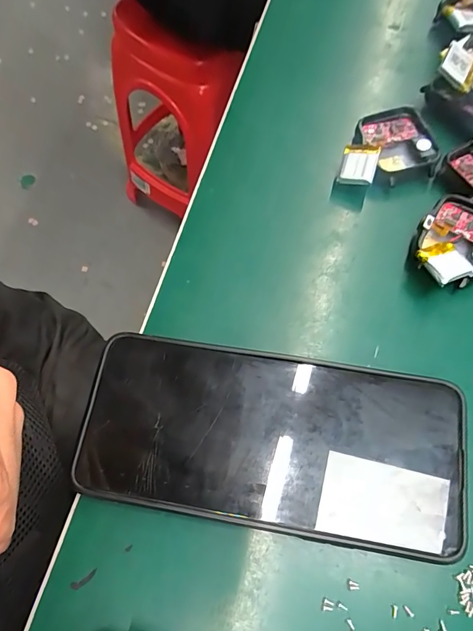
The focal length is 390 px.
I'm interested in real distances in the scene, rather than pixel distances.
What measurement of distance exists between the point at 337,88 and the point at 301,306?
0.512 feet

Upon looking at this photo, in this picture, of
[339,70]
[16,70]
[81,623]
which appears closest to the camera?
[81,623]

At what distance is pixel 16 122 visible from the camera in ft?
4.352

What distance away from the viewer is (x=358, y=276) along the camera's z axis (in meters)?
0.219

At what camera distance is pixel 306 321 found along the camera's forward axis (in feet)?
0.671

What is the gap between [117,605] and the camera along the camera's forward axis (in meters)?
0.139

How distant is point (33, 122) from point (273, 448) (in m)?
1.479

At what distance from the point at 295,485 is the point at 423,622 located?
7.3 centimetres

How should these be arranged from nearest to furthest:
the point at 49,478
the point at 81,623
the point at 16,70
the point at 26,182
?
the point at 81,623, the point at 49,478, the point at 26,182, the point at 16,70

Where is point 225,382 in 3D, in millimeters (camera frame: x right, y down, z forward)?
(-6, 33, 176)

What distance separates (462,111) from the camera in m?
0.264

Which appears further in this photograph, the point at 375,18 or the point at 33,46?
the point at 33,46

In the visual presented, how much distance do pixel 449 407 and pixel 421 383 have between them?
15 millimetres

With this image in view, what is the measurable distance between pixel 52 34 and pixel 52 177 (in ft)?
1.732

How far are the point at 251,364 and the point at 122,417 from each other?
0.209ft

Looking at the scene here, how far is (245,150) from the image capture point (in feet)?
0.825

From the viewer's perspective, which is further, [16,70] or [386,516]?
[16,70]

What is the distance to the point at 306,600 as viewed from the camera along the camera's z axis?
142 mm

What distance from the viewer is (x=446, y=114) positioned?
0.889 ft

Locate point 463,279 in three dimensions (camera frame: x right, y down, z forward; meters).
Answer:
(0.109, -0.012, 0.207)

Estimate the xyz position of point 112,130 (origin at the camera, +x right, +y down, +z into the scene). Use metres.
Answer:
(-0.389, -0.533, 1.330)

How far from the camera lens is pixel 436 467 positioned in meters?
0.161

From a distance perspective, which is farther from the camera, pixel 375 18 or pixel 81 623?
pixel 375 18
